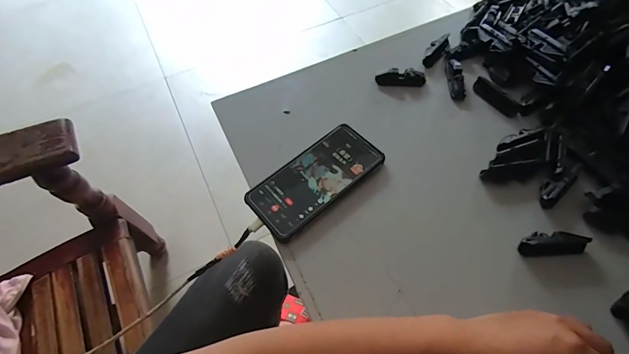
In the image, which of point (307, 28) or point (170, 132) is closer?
point (170, 132)

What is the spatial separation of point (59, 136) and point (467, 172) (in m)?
0.60

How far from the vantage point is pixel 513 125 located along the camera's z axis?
1.509ft

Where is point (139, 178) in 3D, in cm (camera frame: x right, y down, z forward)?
(-64.0, 0.7, 122.7)

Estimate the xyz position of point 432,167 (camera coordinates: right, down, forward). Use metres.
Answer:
(0.153, -0.012, 0.434)

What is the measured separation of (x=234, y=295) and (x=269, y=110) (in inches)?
10.27

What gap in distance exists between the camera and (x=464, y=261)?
36.6 cm

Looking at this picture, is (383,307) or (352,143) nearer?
(383,307)

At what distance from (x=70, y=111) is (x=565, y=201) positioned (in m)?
1.78

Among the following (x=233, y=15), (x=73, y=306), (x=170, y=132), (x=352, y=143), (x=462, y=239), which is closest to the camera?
(x=462, y=239)

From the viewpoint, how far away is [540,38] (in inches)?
18.90

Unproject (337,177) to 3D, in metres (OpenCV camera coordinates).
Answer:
(0.028, 0.001, 0.411)

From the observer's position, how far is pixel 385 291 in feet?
1.16

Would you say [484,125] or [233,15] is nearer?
[484,125]

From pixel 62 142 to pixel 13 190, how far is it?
0.88 meters

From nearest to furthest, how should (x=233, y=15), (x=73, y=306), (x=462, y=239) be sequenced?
1. (x=462, y=239)
2. (x=73, y=306)
3. (x=233, y=15)

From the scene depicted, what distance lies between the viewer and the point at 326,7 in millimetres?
1580

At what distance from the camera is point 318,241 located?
380 millimetres

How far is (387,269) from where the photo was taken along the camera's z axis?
36.4 centimetres

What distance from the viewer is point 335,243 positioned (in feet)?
1.25

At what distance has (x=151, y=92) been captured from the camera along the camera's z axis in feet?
4.49

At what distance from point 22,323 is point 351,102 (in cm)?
71.0

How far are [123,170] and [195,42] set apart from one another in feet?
2.05
